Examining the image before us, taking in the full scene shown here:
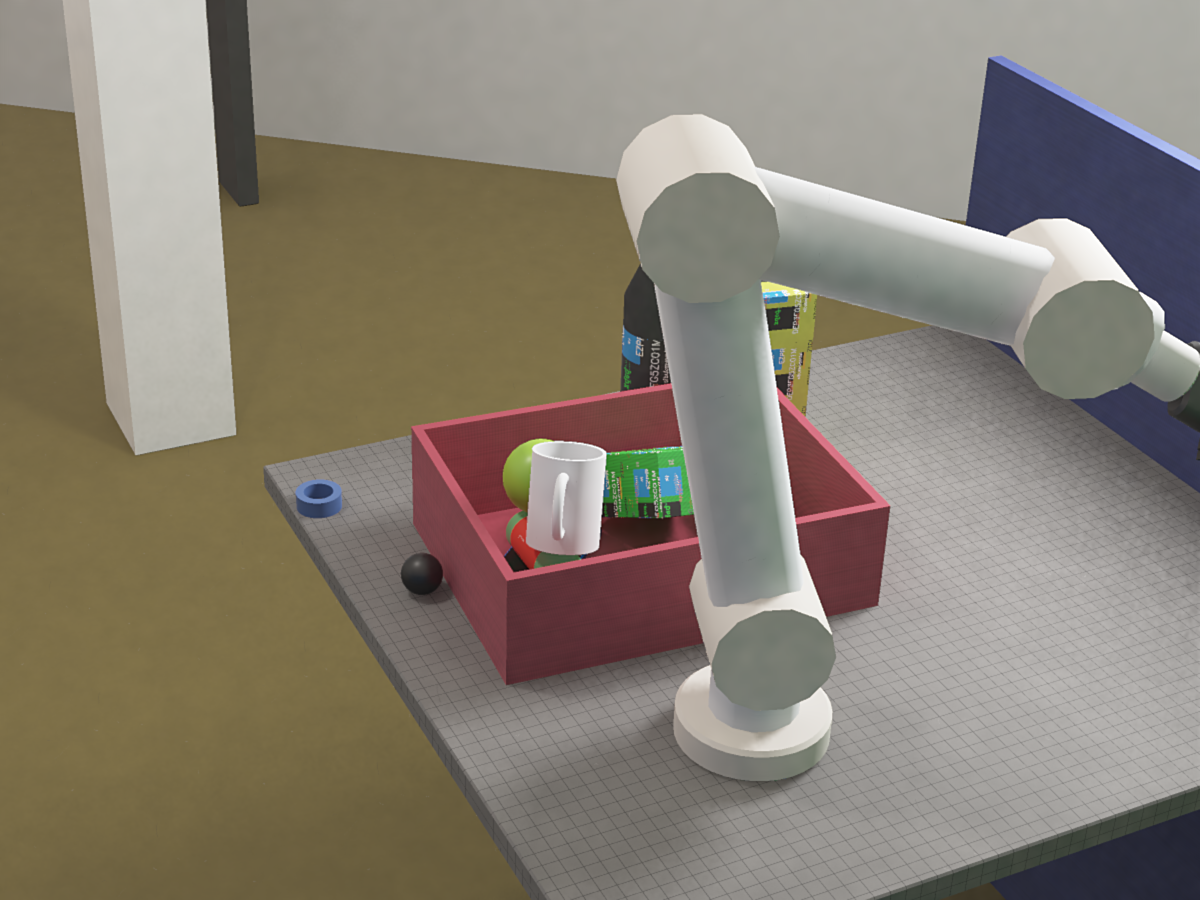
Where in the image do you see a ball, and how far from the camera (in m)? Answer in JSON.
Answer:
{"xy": [421, 573], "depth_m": 1.979}

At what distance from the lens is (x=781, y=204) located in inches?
60.27

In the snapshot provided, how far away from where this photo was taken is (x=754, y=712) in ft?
5.787

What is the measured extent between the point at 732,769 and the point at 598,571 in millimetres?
227

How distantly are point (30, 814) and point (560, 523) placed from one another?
132.3 centimetres

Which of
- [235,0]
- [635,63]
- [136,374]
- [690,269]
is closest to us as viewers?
[690,269]

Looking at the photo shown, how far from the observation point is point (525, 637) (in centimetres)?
186.2

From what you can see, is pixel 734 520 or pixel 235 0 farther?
pixel 235 0

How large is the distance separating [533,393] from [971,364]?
161.5 centimetres

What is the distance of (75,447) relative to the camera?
3740mm

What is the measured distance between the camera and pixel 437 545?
2.038 m

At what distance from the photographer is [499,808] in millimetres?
1730

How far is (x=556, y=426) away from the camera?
2.115 metres

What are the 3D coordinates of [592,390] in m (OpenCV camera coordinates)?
(-0.015, -0.120, 3.995)

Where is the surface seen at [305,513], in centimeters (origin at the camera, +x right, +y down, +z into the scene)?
(-31.5, 6.8, 212.4)

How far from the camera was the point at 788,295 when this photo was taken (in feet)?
7.077

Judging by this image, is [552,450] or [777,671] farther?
[552,450]

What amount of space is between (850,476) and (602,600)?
30.4 centimetres
